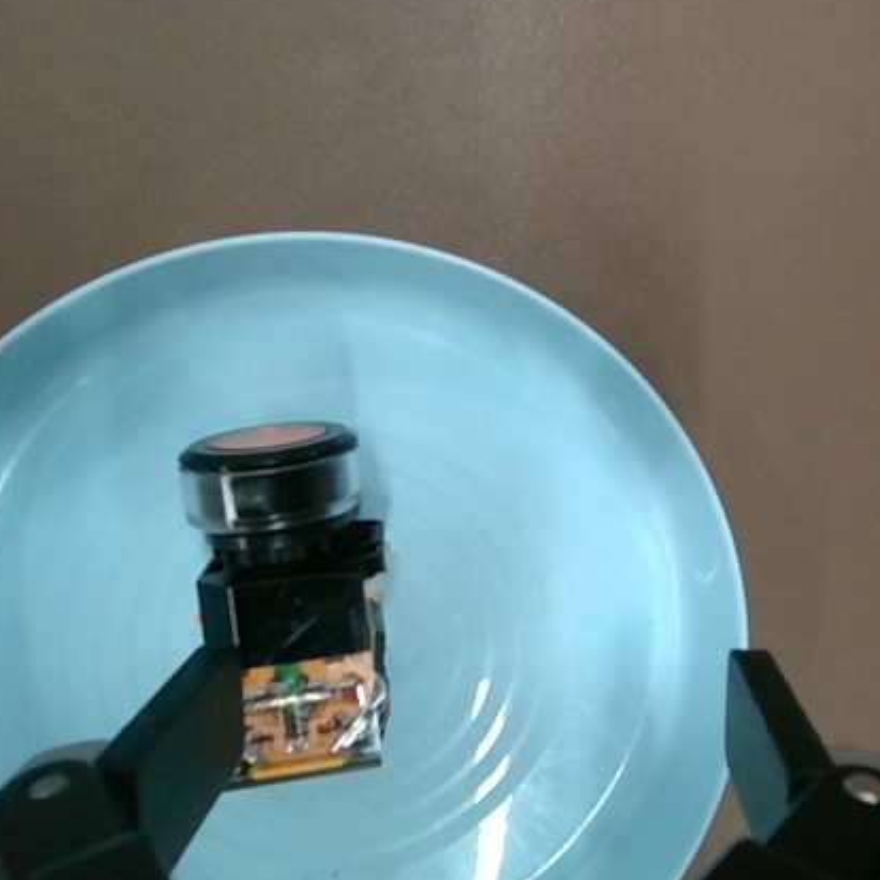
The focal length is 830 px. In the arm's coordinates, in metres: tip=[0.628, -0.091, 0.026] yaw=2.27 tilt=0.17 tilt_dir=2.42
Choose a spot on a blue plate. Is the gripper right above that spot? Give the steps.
Blue plate: pixel (564, 608)
Going straight down, the gripper lands at: (472, 648)
Gap right in the picture: about 0.022 m
Gap up in the picture: about 0.008 m
Picture right, in the arm's axes = (cos(yaw), sin(yaw)) = (cos(2.27), sin(2.27)) = (-0.644, 0.765)
Picture up, in the arm's axes = (-sin(yaw), cos(yaw)) = (-0.765, -0.644)
Move = gap right * picture right + gap up * picture up = 0.022 * (-0.644, 0.765) + 0.008 * (-0.765, -0.644) = (-0.020, 0.012) m
Target = tip + move = (0.628, -0.091) + (-0.020, 0.012) = (0.608, -0.079) m
Length of the move = sqrt((-0.020)^2 + 0.012^2) = 0.023 m
Lined up (within 0.02 m)? 0.023 >= 0.02, so no
